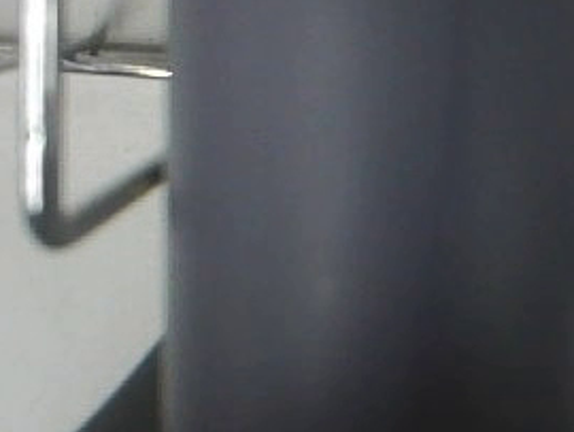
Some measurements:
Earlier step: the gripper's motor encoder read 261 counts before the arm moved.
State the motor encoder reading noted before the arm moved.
261 counts

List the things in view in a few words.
Dark grey object, metal rods, pale surface

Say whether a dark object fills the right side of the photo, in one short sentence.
Yes, a dark object fills the right side.

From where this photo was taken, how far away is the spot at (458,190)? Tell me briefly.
Somewhere near 7.2 centimeters.

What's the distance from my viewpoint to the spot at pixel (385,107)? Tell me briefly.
Maybe 7.1 centimeters.

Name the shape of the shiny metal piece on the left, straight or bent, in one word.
Bent

